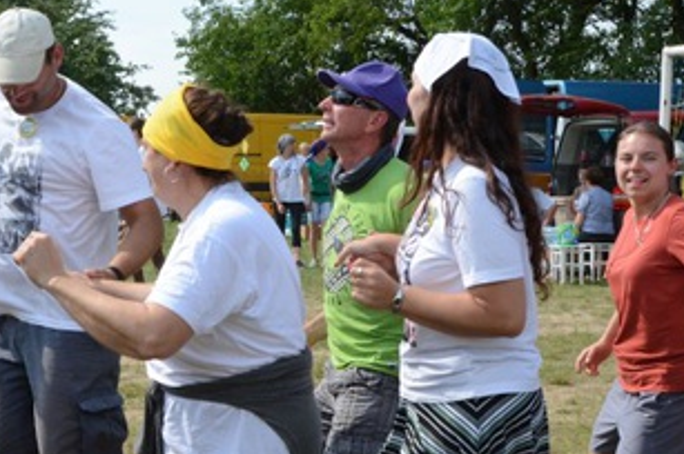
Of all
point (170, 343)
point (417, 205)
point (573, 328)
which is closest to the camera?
point (170, 343)

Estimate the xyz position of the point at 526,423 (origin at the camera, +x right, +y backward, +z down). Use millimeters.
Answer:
(486, -3638, 522)

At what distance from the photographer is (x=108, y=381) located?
438cm

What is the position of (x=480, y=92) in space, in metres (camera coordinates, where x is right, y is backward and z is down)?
(0.36, -3.68, -0.35)

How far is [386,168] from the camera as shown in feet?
14.4

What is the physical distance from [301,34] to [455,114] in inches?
1311

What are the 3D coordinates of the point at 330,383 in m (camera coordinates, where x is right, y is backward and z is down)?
(-0.04, -4.43, 0.51)

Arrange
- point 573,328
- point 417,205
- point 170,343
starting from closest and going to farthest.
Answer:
point 170,343 → point 417,205 → point 573,328

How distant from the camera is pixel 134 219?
4.40 metres

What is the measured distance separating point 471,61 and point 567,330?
968 cm

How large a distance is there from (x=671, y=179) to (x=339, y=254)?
135cm

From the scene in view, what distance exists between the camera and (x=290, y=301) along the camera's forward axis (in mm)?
3553

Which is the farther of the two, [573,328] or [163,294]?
[573,328]

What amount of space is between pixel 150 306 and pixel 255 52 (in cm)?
3663

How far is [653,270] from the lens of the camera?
4.81 meters

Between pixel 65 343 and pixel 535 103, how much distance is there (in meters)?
19.9

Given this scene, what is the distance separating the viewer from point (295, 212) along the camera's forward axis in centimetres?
2212

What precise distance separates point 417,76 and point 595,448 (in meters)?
2.03

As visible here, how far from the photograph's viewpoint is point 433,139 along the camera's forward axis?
146 inches

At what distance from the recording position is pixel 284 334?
11.6ft

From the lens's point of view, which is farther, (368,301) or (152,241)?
(152,241)

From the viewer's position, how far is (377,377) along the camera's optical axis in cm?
429
